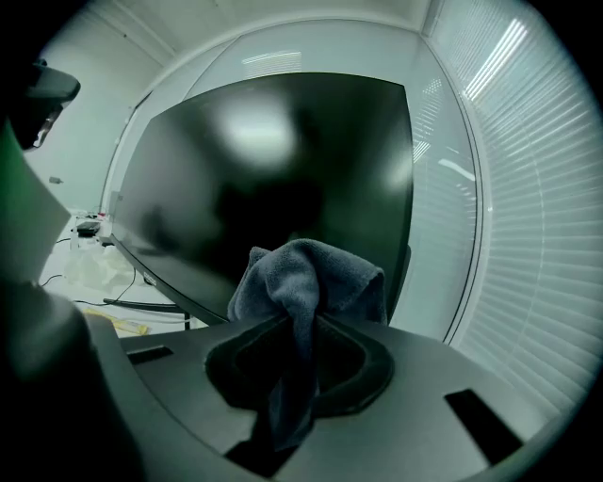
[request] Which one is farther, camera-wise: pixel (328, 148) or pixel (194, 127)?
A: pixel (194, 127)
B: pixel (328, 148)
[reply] A
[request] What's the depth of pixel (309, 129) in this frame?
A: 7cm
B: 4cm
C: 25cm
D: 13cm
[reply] D
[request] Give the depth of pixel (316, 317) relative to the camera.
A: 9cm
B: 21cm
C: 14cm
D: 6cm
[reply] A
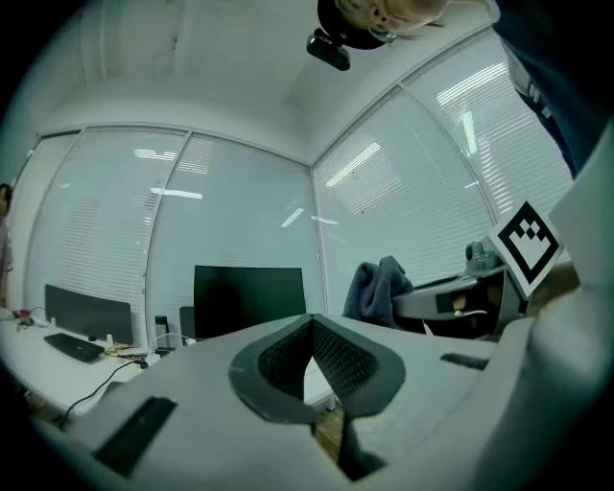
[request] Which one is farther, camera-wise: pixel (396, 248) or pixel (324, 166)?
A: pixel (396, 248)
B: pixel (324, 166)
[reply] B
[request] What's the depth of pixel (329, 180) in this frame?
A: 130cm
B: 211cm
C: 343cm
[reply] A
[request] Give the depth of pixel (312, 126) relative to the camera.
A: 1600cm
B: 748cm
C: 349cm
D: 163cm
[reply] D
